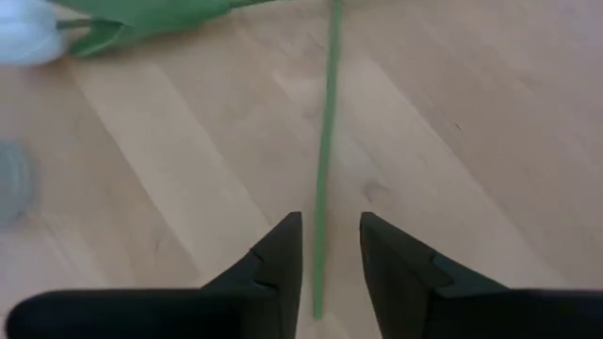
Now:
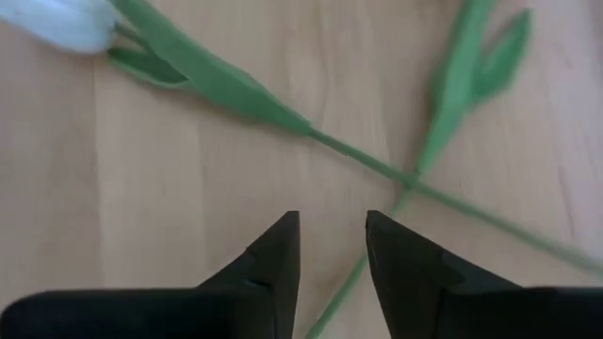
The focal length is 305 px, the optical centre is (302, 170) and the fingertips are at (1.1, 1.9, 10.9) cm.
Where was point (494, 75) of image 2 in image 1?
out of view
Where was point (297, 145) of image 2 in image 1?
[234, 25]
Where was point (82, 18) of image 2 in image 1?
[31, 28]
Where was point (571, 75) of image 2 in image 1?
out of view
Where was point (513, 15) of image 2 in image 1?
out of view
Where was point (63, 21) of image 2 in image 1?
[16, 39]
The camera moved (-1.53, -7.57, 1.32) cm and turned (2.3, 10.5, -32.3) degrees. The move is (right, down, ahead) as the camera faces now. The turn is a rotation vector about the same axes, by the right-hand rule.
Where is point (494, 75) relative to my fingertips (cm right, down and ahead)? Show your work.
In image 1: out of view, so can't triangulate
Depth by eye ≈ 15.5 cm
Right of the camera = (x − centre x) × depth ÷ focal length = (494 − 302) × 15.5 ÷ 305 = 9.8 cm
Down from the camera = (y − centre y) × depth ÷ focal length = (75 − 170) × 15.5 ÷ 305 = -4.8 cm
From the fingertips = (right, down, depth) − fingertips = (9.8, -4.8, 15.5) − (1.1, 1.9, 10.9) = (8.7, -6.7, 4.6) cm
Would the fingertips close on that exact spot? no
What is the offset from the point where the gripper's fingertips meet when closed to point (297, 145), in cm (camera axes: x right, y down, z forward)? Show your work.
In image 1: (234, 25)
Lens distortion: small
With the camera's turn undone = (234, 25) rotated by (-2.3, -10.5, 32.3) degrees = (266, 6)
Parallax in y = 6 − 145 = -139 px
Pixels from centre = 6 − 170 = -164 px
Depth = (focal length × move down − pixels from centre × move ahead) ÷ parallax = (305 × (-7.57) − (-164) × 1.32) ÷ (-139) = (-2308.85 − (-216.48)) ÷ (-139) = -2092.37 ÷ (-139) = 15.1 cm
Right of the camera = (x − centre x) × depth ÷ focal length = (297 − 302) × 15.1 ÷ 305 = -0.2 cm
Down from the camera = (y − centre y) × depth ÷ focal length = (145 − 170) × 15.1 ÷ 305 = -1.2 cm
From the fingertips = (right, down, depth) − fingertips = (-0.2, -1.2, 15.1) − (1.1, 1.9, 10.9) = (-1.3, -3.1, 4.2) cm
Would the fingertips close on that exact spot? no
